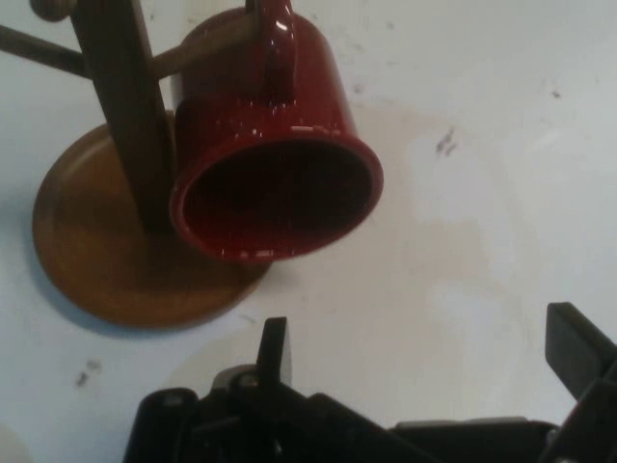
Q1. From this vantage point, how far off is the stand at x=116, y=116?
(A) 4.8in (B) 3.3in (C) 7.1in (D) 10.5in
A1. (D)

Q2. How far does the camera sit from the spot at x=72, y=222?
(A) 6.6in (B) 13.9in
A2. (B)

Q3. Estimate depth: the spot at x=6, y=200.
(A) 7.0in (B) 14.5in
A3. (B)

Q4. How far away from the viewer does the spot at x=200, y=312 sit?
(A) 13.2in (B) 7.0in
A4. (A)

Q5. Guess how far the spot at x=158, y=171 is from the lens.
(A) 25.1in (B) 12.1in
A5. (B)

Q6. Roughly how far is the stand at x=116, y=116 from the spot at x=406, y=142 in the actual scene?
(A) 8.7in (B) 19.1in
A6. (A)

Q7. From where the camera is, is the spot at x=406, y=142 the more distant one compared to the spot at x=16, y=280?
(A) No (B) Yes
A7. (B)

